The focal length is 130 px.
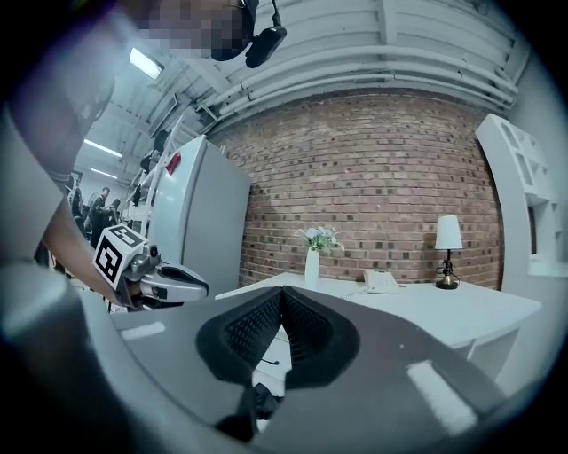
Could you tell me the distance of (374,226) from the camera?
762 mm

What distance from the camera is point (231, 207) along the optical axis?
925 millimetres

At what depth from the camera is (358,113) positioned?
89.8cm

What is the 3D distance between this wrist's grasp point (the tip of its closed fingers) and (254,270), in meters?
1.033

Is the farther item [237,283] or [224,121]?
[224,121]

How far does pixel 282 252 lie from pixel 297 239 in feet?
0.486

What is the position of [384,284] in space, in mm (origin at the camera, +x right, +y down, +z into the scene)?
(483, 295, 530)

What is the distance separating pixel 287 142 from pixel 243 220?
816 millimetres

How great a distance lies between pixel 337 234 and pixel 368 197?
1.075 ft

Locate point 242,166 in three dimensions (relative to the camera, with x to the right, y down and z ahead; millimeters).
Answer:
(-442, -601, 1314)

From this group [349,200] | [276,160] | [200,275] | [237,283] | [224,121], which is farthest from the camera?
[224,121]

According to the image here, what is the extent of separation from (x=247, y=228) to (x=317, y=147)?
0.908m

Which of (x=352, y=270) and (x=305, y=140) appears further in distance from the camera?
(x=305, y=140)

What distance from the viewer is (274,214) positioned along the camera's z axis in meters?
1.063

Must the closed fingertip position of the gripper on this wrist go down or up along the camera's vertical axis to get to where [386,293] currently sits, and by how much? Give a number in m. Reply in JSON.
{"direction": "down", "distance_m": 0.266}

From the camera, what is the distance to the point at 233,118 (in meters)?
1.594

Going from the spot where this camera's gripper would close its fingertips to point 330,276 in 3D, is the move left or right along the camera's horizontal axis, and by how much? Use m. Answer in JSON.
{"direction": "right", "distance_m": 0.305}

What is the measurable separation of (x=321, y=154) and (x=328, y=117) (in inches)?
17.21

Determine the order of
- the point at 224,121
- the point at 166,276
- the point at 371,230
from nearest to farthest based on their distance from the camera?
the point at 166,276, the point at 371,230, the point at 224,121

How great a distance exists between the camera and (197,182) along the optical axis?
65.2 centimetres

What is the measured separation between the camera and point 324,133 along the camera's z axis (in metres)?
1.001

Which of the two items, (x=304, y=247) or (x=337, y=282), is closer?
(x=337, y=282)

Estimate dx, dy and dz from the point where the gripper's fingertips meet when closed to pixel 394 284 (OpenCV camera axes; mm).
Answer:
(548, 248, 415)

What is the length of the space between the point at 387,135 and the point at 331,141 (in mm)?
458

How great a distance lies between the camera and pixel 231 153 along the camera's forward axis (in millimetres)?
1439

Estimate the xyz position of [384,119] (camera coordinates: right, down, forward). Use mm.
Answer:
(838, -877, 800)

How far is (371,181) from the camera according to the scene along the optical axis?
0.806 m
